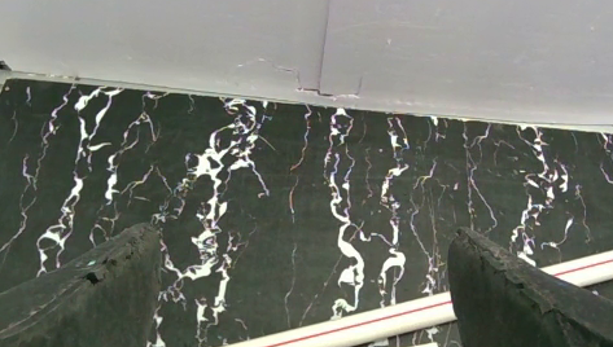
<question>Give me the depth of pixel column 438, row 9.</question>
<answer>Maybe 20.5 in.</answer>
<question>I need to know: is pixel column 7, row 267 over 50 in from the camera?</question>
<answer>no</answer>
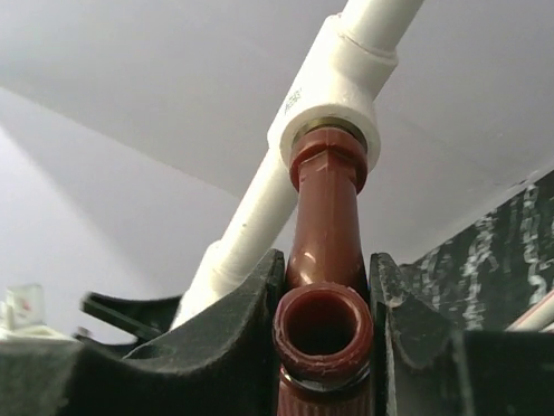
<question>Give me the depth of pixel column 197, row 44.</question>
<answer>Maybe 28.3 in.</answer>
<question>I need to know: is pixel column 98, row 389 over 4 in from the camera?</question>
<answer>no</answer>
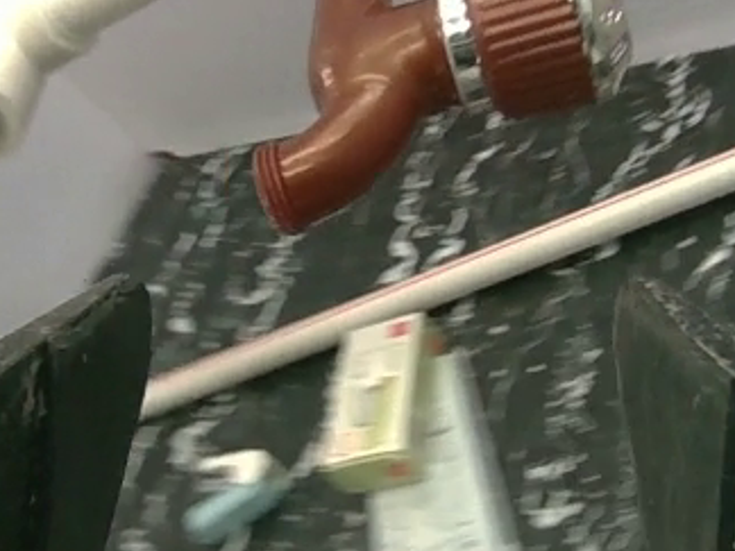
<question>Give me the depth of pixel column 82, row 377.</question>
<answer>Maybe 4.9 in.</answer>
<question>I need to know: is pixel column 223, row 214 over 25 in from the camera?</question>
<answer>yes</answer>
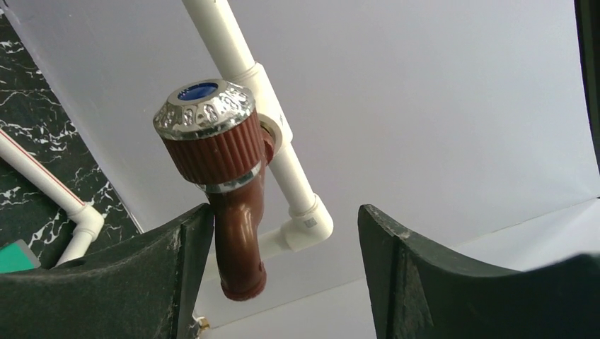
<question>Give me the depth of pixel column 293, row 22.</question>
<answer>Maybe 22.0 in.</answer>
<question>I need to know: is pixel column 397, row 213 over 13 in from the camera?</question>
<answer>yes</answer>
